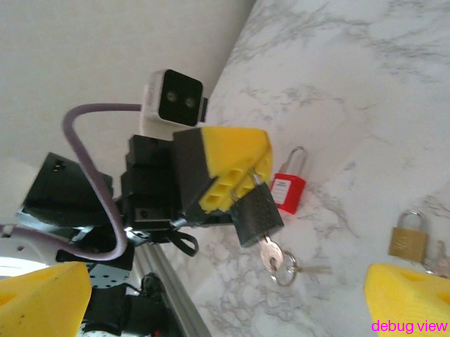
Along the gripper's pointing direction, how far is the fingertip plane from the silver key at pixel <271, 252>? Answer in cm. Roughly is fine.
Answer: 6cm
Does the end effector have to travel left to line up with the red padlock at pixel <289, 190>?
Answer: No
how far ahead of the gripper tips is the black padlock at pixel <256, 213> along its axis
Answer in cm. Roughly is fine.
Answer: 7cm
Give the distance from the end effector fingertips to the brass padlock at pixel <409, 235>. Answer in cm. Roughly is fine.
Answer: 20cm
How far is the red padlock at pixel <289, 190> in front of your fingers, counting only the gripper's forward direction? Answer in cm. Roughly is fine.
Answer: 22cm
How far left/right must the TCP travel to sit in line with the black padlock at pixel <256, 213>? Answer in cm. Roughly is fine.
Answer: Right 2cm
